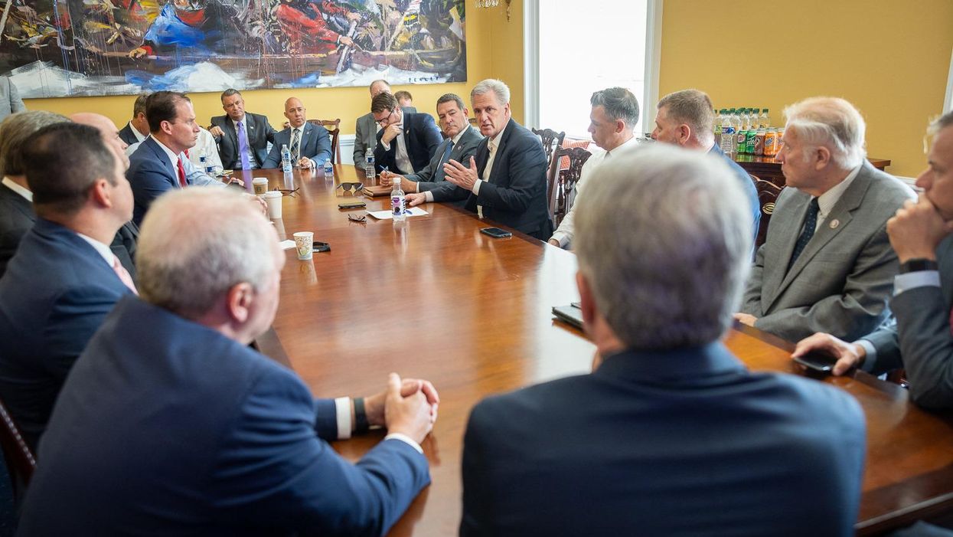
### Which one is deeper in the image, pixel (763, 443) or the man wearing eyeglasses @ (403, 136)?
the man wearing eyeglasses @ (403, 136)

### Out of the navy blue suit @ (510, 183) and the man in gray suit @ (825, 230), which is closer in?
the man in gray suit

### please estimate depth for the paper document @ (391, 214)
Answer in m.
3.35 metres

